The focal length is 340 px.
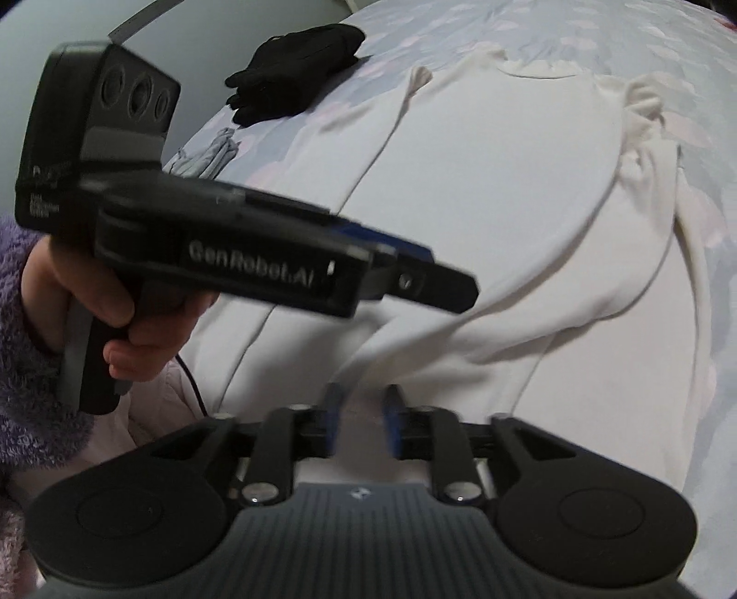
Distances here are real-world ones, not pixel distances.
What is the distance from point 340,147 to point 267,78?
0.235 metres

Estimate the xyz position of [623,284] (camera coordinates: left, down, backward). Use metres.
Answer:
(-0.177, -0.018, -0.186)

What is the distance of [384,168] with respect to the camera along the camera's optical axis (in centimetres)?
33.6

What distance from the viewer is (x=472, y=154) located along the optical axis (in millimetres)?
299

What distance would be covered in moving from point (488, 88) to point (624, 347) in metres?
0.354

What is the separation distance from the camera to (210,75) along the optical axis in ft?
4.136

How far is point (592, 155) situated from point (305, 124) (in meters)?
0.405

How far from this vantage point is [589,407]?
6.43 inches

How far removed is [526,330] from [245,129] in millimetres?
632

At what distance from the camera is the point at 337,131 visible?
0.407 m

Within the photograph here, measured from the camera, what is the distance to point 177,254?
81 millimetres

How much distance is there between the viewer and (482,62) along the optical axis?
1.174 ft

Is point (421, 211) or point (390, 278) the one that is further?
point (421, 211)

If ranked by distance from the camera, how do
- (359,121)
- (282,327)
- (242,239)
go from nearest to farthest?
(242,239)
(282,327)
(359,121)

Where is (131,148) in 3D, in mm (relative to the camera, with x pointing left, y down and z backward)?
(100, -71, -113)

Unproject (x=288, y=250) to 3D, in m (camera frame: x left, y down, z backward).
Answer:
(0.020, -0.016, -0.089)

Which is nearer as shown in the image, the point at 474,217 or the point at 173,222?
the point at 173,222

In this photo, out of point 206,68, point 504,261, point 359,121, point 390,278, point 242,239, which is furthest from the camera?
point 206,68

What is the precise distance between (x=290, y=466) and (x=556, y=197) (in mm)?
274

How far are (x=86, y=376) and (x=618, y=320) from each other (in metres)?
0.303

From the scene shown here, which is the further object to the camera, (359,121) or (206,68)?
(206,68)

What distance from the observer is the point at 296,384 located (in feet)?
0.827

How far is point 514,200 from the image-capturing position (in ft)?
0.833
